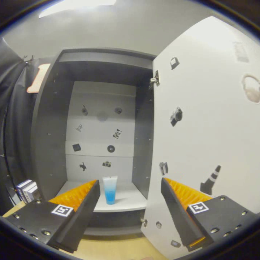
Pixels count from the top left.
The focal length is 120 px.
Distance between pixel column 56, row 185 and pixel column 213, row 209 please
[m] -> I get 0.501 metres.
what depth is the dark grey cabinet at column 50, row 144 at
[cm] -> It's roughly 34.9 centimetres from the lens.
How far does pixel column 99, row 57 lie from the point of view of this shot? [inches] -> I'd estimate 13.2 inches.
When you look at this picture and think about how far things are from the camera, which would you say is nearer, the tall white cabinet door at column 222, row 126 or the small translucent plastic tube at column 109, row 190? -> Looks like the tall white cabinet door.
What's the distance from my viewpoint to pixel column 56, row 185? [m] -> That's 0.355 metres.
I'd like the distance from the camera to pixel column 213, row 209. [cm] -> It's roughly 5.2 centimetres from the lens.
